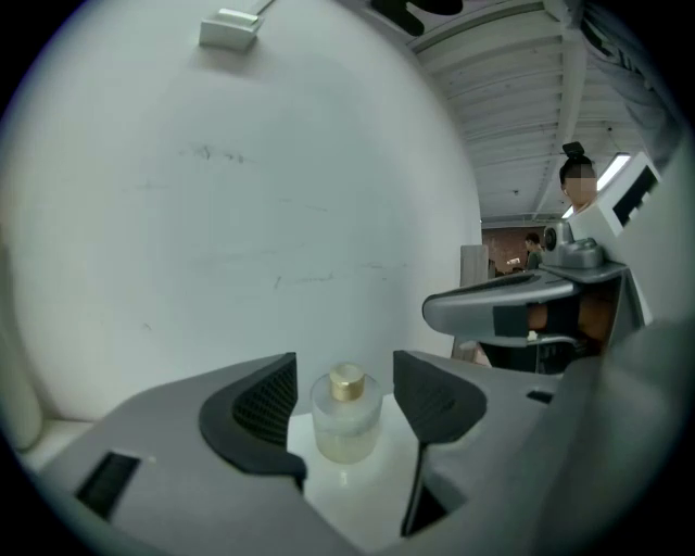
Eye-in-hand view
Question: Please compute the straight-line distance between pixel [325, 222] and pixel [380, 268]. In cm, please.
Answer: 14.5 cm

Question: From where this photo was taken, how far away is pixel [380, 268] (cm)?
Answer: 31.9 cm

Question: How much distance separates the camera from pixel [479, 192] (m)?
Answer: 3.004 m

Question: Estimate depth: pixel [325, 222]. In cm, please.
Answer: 23.3 cm

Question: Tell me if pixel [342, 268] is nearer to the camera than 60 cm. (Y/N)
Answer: Y

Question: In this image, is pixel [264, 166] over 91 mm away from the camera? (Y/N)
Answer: Y

